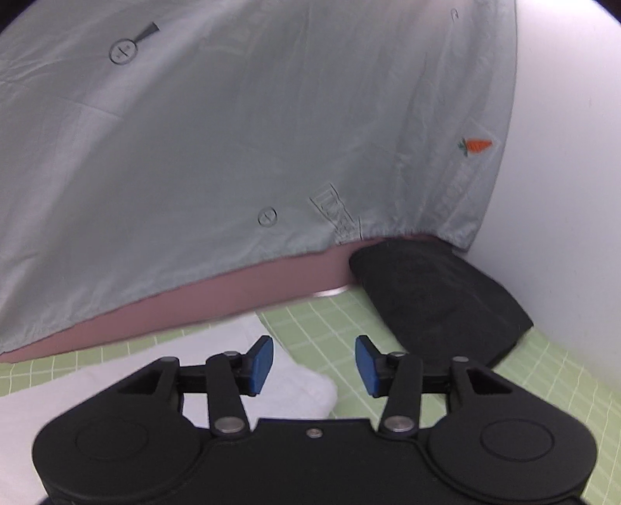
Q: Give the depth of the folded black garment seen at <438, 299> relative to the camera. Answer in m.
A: About 0.394 m from the camera.
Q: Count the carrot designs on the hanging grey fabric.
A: One carrot design.
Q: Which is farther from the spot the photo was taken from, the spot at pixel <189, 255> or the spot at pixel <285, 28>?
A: The spot at pixel <189, 255> is further.
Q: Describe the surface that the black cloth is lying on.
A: It is lying on a light green surface with a grid of pale lines.
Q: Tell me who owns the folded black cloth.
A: I can't tell who owns it from the photo.
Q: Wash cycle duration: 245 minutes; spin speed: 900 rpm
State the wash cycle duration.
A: 245 minutes
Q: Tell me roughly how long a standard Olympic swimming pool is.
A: A standard Olympic swimming pool is 50 metres long.
